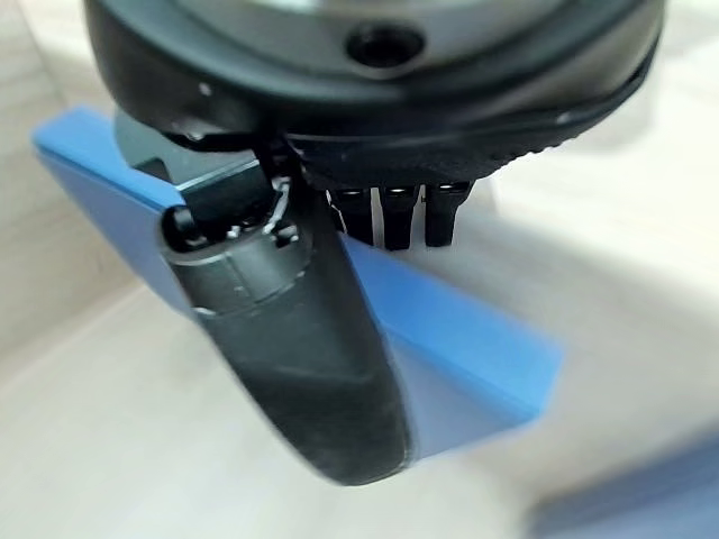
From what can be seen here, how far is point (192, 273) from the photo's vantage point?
0.211 ft

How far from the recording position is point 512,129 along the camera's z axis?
0.177 ft

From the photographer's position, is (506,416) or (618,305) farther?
(618,305)

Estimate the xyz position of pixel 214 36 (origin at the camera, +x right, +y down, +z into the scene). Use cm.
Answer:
(-1.9, -3.3, 4.6)

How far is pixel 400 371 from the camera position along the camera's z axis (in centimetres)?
11.4

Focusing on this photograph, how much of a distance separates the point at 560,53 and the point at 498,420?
0.102m

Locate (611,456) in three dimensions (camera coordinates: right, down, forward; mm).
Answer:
(165, 115, 221)

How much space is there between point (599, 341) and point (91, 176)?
258mm

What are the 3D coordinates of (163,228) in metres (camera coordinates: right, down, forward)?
(-0.038, -0.010, 0.067)

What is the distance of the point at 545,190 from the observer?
5.73 inches

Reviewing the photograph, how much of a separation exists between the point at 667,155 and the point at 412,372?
11.8 centimetres

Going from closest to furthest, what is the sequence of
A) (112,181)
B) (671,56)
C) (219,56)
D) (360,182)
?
(219,56) < (360,182) < (671,56) < (112,181)

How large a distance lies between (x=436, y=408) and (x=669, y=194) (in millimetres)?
117

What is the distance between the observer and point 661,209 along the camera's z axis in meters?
0.129

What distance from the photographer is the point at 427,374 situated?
107 millimetres

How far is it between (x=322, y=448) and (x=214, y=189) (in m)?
0.072

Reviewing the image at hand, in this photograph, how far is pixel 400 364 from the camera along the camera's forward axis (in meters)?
0.111

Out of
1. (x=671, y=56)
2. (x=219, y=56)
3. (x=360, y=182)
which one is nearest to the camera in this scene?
(x=219, y=56)

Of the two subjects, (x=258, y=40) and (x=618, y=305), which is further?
(x=618, y=305)

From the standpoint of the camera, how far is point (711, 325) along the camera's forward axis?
14.4cm

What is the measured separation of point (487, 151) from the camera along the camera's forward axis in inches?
2.29

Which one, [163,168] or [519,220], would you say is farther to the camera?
[519,220]

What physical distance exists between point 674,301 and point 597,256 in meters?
0.037
